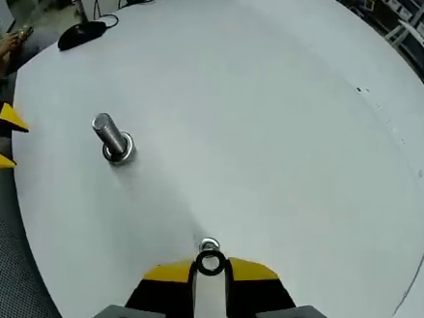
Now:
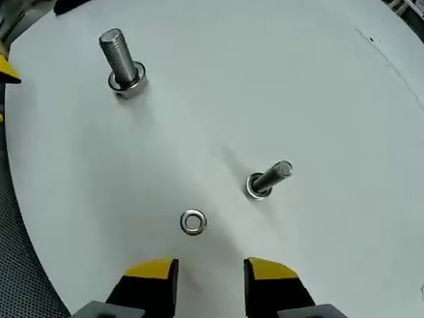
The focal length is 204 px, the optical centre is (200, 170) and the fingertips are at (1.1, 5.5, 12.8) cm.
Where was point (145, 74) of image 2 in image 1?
[134, 146]
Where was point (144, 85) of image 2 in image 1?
[134, 154]
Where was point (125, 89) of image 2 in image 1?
[116, 160]
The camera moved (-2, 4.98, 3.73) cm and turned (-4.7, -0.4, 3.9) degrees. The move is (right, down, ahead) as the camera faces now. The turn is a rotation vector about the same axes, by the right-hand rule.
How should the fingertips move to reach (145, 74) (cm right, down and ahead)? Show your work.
Match in image 1: (134, 146)
Lens distortion: too large to triangulate
Estimated depth ≈ 17.0 cm
Right of the camera ≈ -5.1 cm
Down from the camera ≈ -8.9 cm
Offset = (right, down, depth) - fingertips = (-5.1, -8.9, 17.0) - (1.1, 5.5, 12.8) = (-6.2, -14.4, 4.2) cm
Would the fingertips close on that exact spot? no
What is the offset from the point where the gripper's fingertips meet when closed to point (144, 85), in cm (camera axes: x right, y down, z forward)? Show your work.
Match in image 1: (134, 154)
Lens distortion: too large to triangulate
Estimated depth ≈ 17.7 cm
Right of the camera ≈ -5.3 cm
Down from the camera ≈ -8.1 cm
Offset = (right, down, depth) - fingertips = (-5.3, -8.1, 17.7) - (1.1, 5.5, 12.8) = (-6.4, -13.6, 4.9) cm
Would the fingertips close on that exact spot? no
